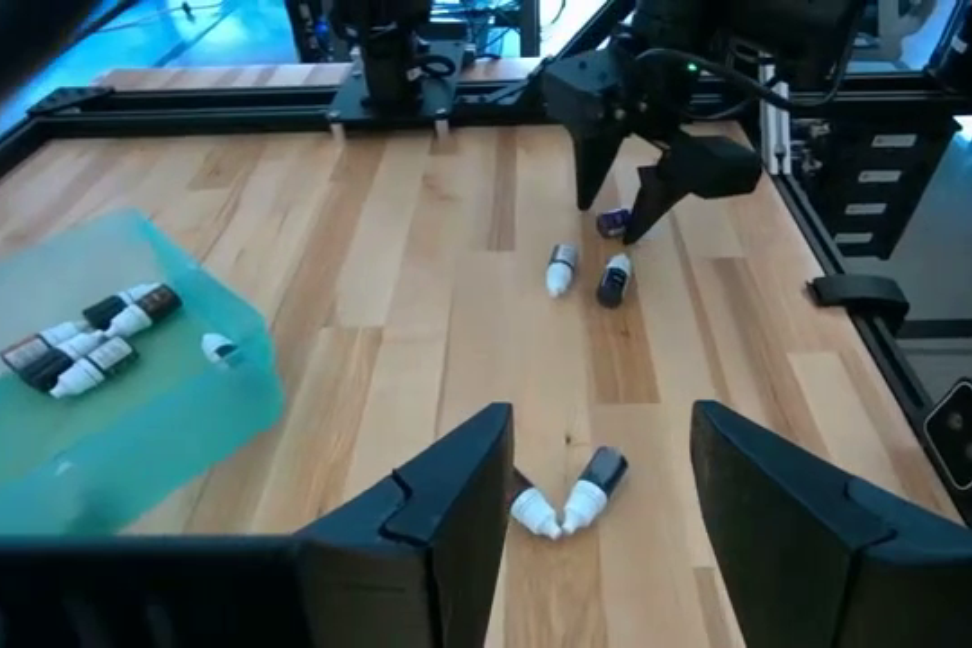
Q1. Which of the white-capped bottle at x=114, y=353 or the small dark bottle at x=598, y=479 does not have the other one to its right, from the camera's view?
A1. the small dark bottle

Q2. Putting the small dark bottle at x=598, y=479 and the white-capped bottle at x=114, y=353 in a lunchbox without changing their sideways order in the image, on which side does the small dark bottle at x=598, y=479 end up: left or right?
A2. right

